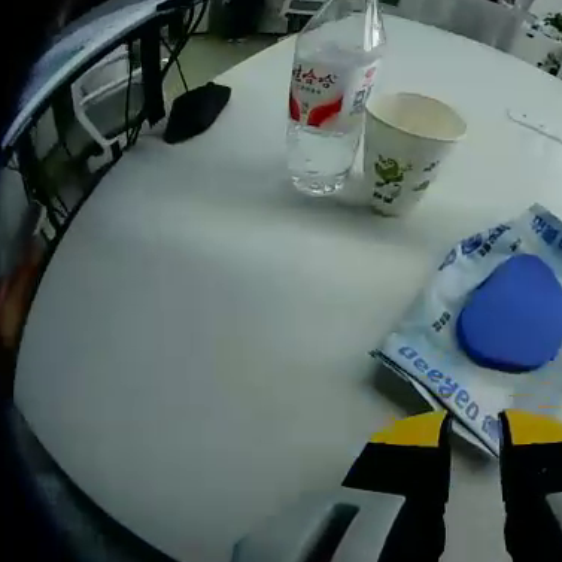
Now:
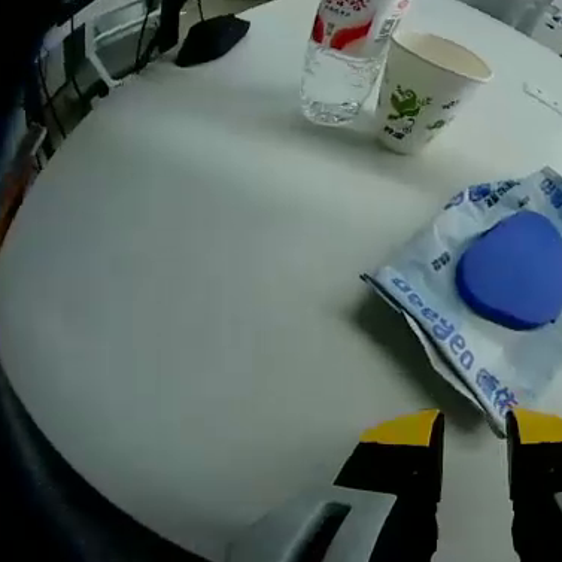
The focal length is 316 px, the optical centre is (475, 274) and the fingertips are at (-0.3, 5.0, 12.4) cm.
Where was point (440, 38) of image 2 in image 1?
[414, 94]
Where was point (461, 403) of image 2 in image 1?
[470, 446]
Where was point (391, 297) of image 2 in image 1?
[398, 367]
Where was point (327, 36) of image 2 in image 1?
[303, 114]
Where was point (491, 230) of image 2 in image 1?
[486, 280]
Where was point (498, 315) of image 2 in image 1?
[499, 363]
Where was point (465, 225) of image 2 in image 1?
[461, 282]
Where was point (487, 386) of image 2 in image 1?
[492, 430]
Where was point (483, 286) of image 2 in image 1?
[483, 339]
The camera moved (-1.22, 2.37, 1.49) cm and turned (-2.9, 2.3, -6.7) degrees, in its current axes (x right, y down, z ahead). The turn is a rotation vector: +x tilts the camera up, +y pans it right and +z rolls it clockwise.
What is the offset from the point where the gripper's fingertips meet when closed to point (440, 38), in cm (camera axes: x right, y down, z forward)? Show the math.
Match in image 1: (414, 94)
Lens distortion: too large to triangulate
Depth ≈ 18.3 cm
Right of the camera ≈ -2.6 cm
Down from the camera ≈ -17.4 cm
Offset = (right, down, depth) - fingertips = (-2.6, -17.4, 18.3) - (-0.3, 5.0, 12.4) = (-2.3, -22.4, 5.9) cm
Between the fingers? no
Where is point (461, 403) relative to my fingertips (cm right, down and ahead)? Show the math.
Match in image 1: (470, 446)
Lens distortion: large, but it has little effect on this depth
With the camera's turn undone = (470, 446) rotated by (2.9, -2.3, 6.7) degrees = (439, 424)
Shift in x = 439 - 461 = -22 px
Pixels from centre = 439 - 475 = -36 px
Depth = (focal length × move right - pixels from centre × move ahead) / shift = (316 × (-1.22) - (-36) × 1.49) / (-22) = (-385.52 - (-53.64)) / (-22) = -331.88 / (-22) = 15.1 cm
Right of the camera ≈ -0.7 cm
Down from the camera ≈ 6.5 cm
Offset = (right, down, depth) - fingertips = (-0.7, 6.5, 15.1) - (-0.3, 5.0, 12.4) = (-0.4, 1.5, 2.7) cm
Between the fingers? no
